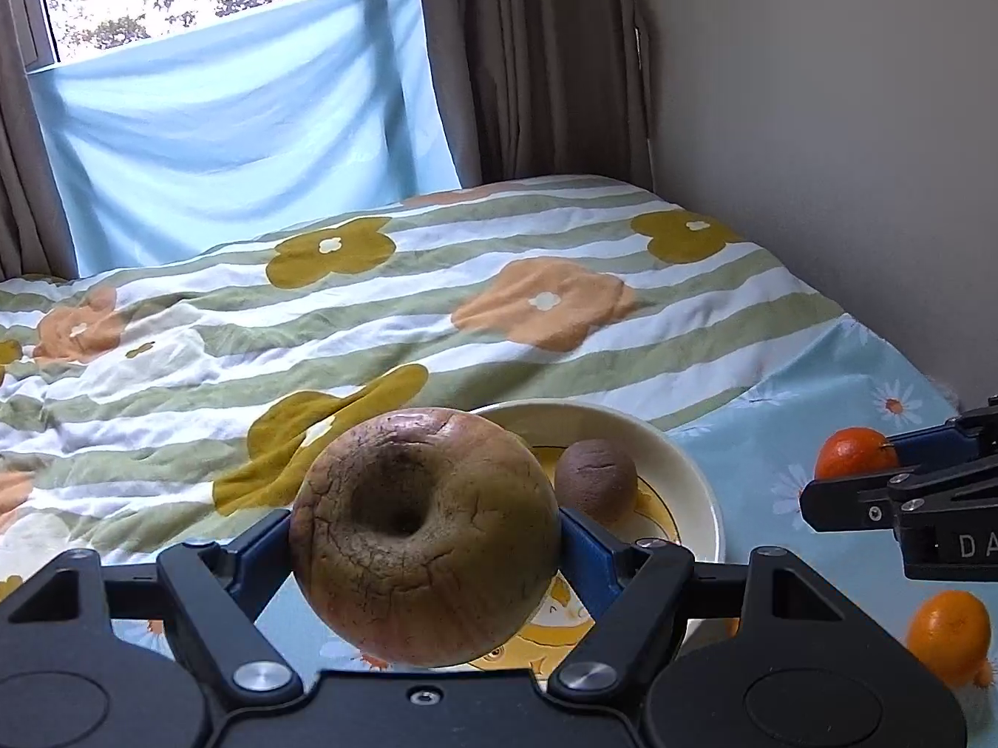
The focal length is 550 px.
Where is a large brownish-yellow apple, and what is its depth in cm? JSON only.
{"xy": [426, 537], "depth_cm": 11.9}
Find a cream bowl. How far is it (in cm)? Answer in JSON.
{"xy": [693, 475], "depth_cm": 29.2}
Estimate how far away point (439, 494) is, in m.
0.123
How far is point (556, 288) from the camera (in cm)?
86.6
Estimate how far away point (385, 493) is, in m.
0.127
